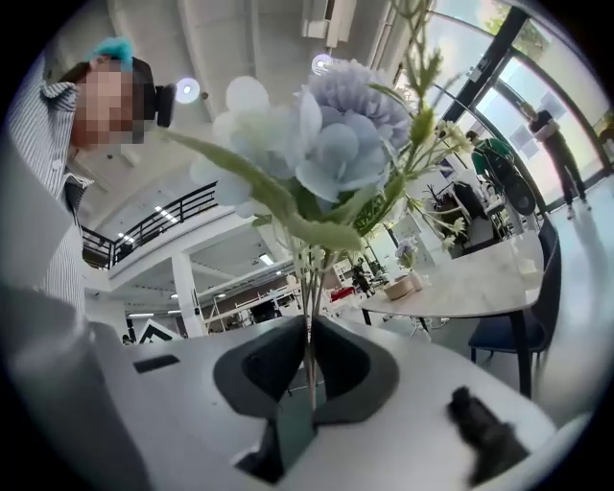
Looking at this photo, what's the depth of the spot at pixel (179, 220), in m? Leave out the unit.
2.42
Estimate depth: the spot at pixel (421, 249). Measure in m. Leave out the unit.
3.23
How far back from the lens is the spot at pixel (295, 313), in m? Leave out the unit.
2.01
Estimate depth: the spot at pixel (399, 254). Measure in m. Leave out the unit.
0.81
Which is nearer to us in this shot, the spot at pixel (430, 301) or the spot at pixel (213, 233)?
spot at pixel (430, 301)
How far from the spot at pixel (399, 254) is the spot at pixel (213, 233), in m? Leave out the unit.
2.60
